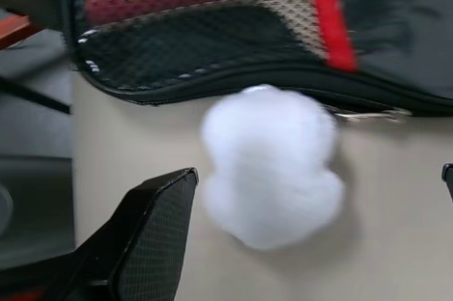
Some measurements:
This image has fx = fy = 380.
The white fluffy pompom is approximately 51 mm in width.
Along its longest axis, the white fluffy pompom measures 72 mm.
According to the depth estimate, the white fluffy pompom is 158 mm from the camera.
